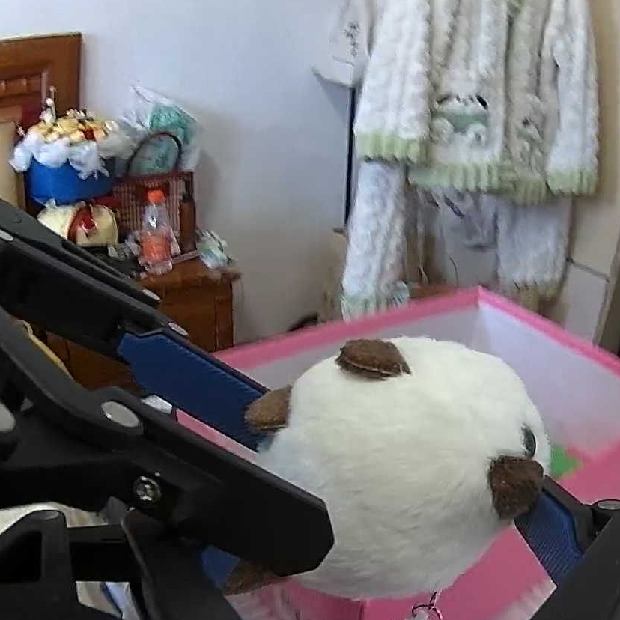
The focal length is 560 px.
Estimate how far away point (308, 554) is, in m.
0.108
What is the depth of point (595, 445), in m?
0.429
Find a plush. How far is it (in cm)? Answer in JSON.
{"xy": [409, 472], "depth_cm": 11.5}
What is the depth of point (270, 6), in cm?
128.4
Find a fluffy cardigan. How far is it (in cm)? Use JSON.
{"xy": [477, 60], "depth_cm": 96.6}
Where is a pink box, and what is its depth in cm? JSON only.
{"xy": [589, 389], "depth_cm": 42.6}
